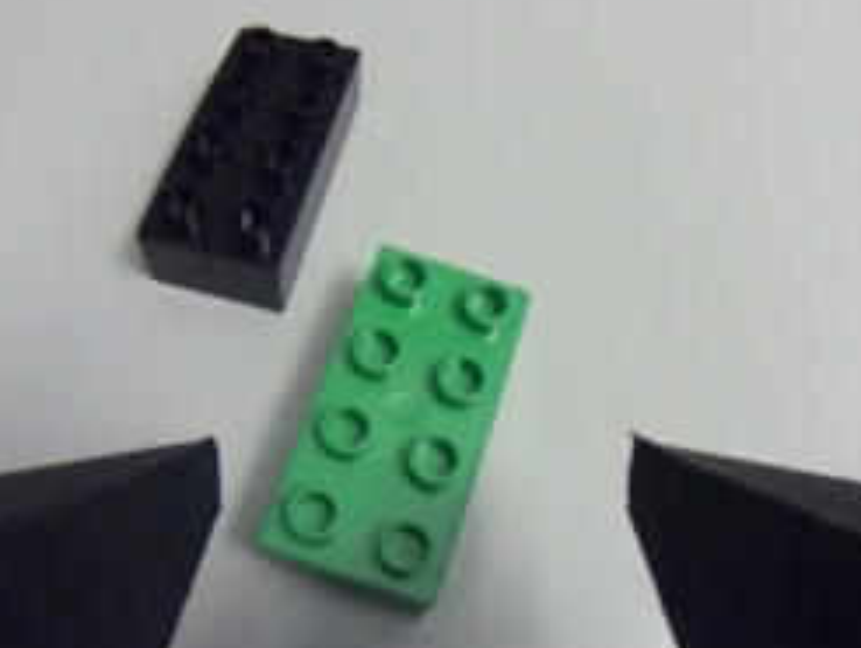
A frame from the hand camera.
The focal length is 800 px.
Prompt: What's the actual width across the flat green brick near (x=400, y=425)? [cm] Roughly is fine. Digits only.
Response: 3

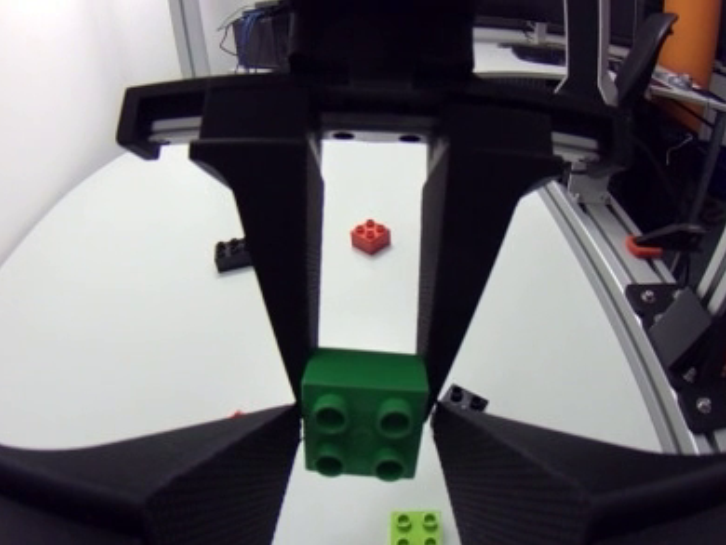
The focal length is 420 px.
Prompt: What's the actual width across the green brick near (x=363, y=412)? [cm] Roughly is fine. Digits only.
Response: 3

